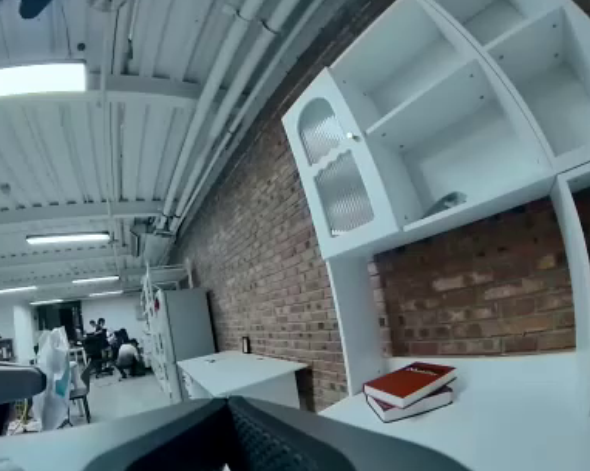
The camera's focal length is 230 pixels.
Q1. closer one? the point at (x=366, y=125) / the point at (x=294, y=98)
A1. point at (x=366, y=125)

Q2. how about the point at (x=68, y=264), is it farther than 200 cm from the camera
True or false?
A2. True

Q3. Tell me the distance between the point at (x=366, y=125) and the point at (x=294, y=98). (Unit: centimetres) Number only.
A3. 85

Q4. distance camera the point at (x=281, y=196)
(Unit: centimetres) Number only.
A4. 154

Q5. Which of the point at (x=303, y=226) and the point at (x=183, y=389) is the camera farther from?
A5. point at (x=183, y=389)

